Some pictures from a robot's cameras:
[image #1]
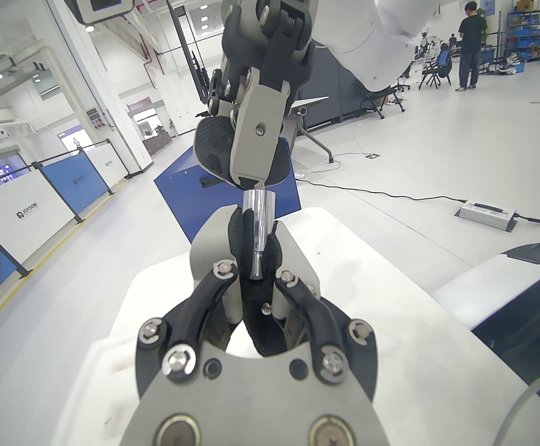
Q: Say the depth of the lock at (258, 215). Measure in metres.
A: 0.1 m
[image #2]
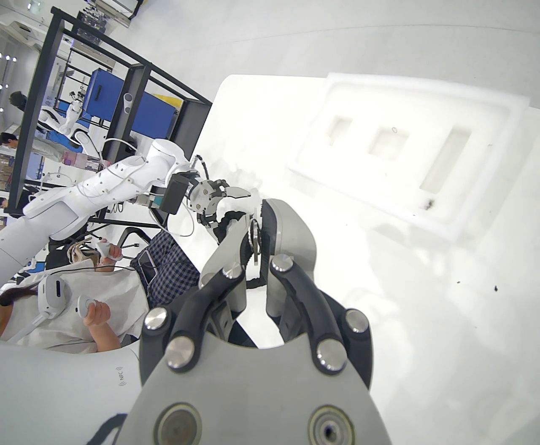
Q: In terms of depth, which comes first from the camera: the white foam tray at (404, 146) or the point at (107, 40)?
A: the white foam tray at (404, 146)
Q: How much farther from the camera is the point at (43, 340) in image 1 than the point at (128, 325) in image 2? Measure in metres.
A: 0.6 m
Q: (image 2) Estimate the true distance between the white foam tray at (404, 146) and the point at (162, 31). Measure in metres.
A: 4.1 m
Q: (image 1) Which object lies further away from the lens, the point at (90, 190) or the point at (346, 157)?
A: the point at (90, 190)
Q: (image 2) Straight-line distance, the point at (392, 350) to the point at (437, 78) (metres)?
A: 1.0 m
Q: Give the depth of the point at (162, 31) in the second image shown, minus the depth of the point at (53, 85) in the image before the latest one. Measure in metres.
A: -1.1 m
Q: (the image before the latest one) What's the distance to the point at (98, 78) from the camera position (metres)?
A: 4.1 m
